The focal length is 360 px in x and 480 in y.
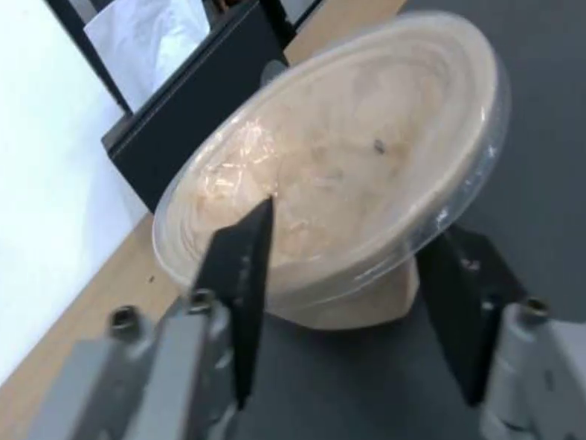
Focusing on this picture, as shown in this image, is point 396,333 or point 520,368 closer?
point 520,368

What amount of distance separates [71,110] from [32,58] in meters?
0.06

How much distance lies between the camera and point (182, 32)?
0.43 metres

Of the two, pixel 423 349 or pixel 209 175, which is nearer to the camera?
pixel 423 349

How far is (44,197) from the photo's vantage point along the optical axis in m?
0.48

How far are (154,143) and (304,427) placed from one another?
0.939ft

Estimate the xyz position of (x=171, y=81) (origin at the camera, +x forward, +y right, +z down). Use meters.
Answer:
(0.388, -0.126, -0.109)

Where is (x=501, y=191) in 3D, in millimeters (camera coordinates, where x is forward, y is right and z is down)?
(178, 107, -11)

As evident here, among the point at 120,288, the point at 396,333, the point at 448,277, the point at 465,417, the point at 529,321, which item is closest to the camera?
the point at 529,321

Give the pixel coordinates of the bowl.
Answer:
(343, 164)

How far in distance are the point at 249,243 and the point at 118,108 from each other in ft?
1.55

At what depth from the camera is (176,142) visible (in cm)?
38.9

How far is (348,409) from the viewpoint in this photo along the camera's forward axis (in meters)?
0.16

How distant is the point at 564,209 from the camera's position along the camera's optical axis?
0.502 feet

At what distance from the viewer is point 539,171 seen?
172mm

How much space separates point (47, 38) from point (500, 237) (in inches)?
20.55

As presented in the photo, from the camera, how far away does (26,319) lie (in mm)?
482

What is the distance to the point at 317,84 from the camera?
0.21 metres
